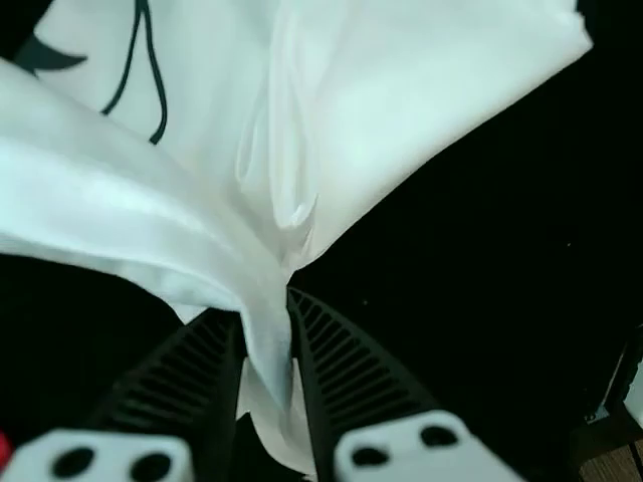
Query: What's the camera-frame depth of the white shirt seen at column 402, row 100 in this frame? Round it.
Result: 17 cm.
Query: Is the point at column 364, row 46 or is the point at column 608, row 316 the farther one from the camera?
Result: The point at column 608, row 316.
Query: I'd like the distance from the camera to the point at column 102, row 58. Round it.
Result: 17 cm.
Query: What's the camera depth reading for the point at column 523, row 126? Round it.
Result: 19 cm.
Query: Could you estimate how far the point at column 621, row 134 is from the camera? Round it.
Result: 19 cm.
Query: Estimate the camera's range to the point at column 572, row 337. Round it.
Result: 22 cm.
